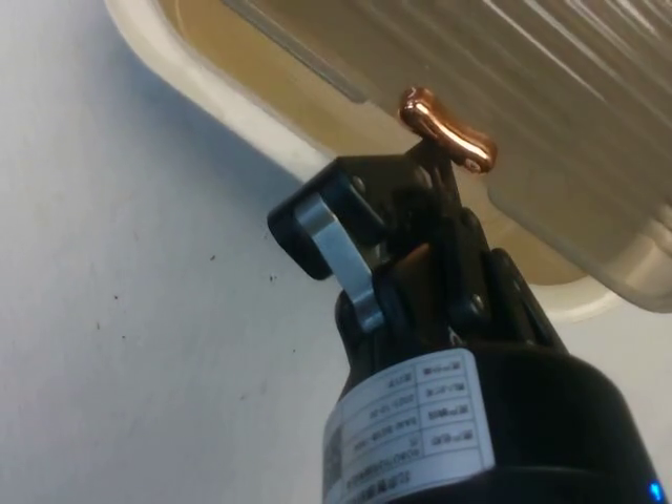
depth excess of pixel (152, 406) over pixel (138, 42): 17.7cm.
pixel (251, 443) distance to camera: 49.5cm.
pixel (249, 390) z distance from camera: 48.6cm.
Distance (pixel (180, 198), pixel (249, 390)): 15.3cm.
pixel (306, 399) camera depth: 49.5cm.
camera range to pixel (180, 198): 44.9cm.
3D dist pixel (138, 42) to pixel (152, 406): 27.8cm.
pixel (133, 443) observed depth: 48.1cm.
